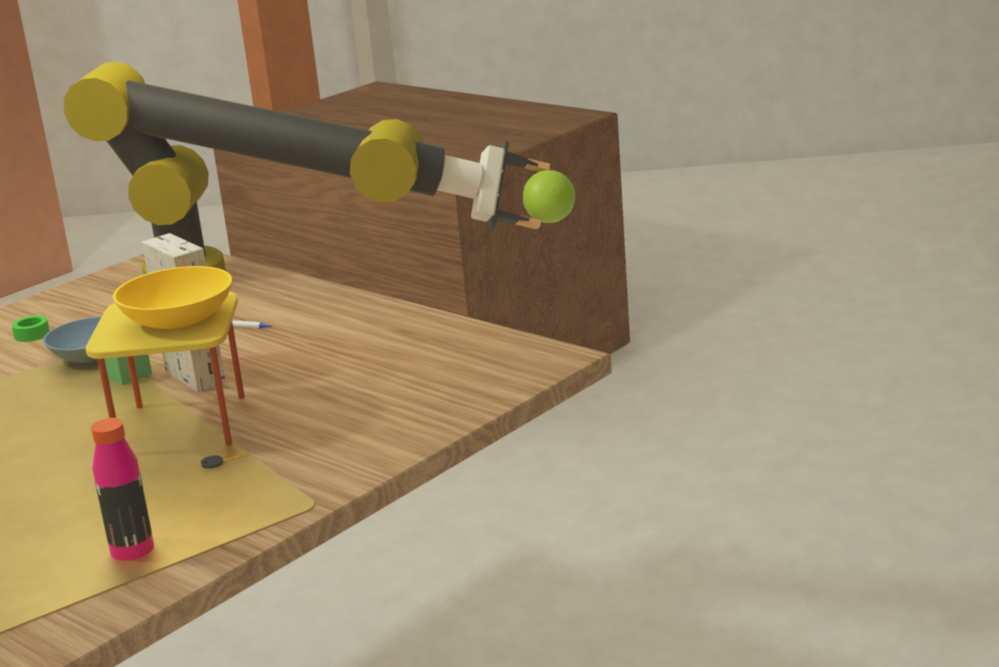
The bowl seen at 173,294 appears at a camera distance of 1.73 meters.
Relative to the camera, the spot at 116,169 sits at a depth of 5.08 meters.
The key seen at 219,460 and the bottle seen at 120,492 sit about 0.21 meters from each other.
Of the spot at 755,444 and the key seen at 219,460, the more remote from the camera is the spot at 755,444.
